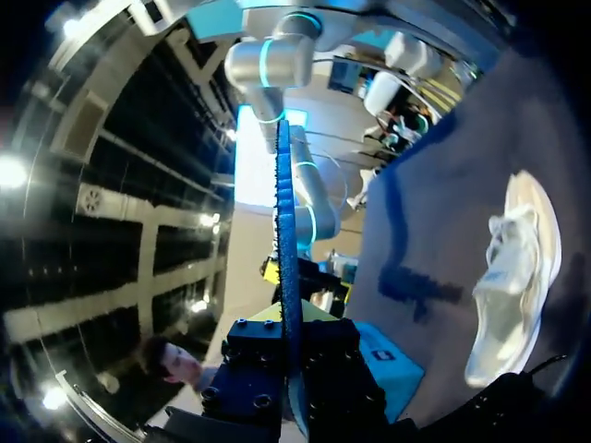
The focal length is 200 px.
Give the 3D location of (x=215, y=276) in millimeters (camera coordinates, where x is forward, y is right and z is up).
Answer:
(5878, -2553, -1647)

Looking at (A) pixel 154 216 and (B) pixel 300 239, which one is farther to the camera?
(A) pixel 154 216

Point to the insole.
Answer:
(284, 222)

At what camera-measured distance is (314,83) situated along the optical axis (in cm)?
217.0

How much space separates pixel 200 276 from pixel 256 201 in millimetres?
4330

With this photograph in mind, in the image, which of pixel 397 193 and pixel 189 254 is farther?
pixel 189 254

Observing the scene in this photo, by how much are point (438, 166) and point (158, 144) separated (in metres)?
4.39

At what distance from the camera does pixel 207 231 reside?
17.391 feet

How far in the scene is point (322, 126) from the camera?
2.16 meters

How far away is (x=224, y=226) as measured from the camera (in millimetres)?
6063

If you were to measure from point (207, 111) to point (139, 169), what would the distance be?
2371mm

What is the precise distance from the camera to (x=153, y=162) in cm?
306.4

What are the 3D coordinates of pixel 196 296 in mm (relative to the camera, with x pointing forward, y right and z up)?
(5132, -2963, -2149)

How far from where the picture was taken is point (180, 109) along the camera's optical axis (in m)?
3.25

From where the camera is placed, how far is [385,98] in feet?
3.20

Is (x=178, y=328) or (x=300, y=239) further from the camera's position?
(x=178, y=328)

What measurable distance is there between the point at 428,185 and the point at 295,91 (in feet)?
8.00

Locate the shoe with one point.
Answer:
(512, 278)

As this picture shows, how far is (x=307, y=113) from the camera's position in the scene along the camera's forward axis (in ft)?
5.21
